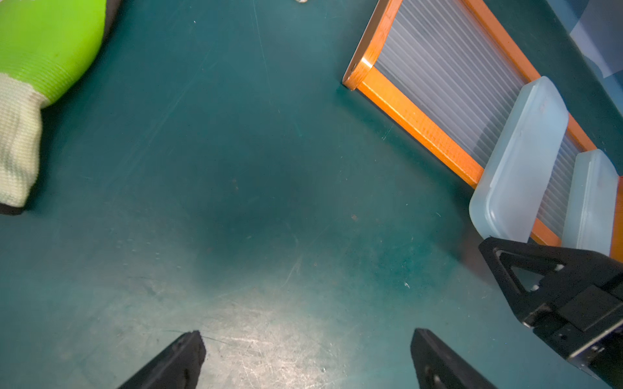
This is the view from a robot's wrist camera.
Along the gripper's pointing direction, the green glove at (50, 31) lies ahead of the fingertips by 9 centimeters.
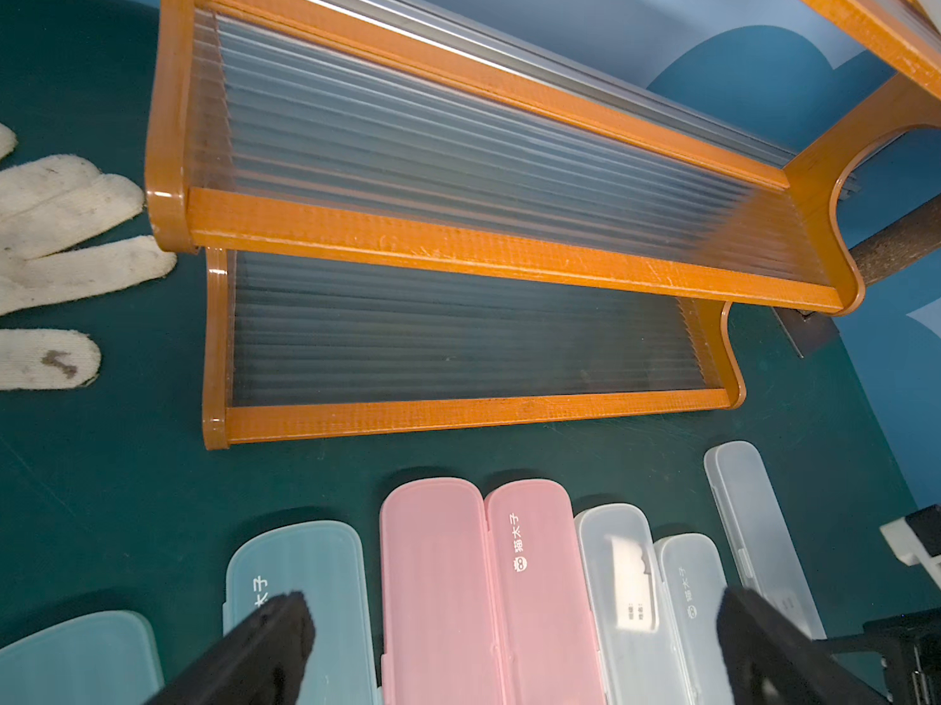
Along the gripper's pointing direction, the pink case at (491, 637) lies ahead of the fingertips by 11 centimeters.
